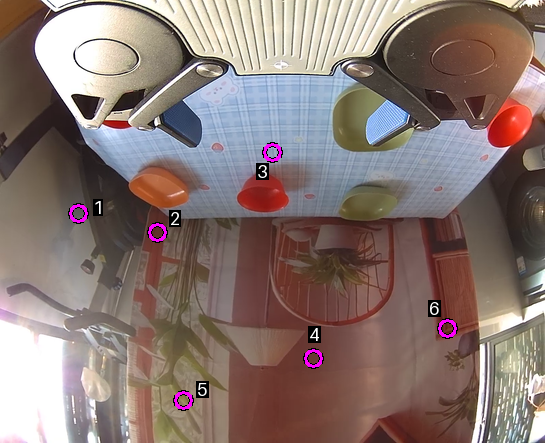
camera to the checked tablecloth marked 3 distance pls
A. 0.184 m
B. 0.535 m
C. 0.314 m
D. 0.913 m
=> B
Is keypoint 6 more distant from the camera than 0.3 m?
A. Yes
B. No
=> A
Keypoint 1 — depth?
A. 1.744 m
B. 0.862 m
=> B
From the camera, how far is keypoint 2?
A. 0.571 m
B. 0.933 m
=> B
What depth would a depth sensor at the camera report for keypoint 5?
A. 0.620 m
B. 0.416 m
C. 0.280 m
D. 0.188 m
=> A
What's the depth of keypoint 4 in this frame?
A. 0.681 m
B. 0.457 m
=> A
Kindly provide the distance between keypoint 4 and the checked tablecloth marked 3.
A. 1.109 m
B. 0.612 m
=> B
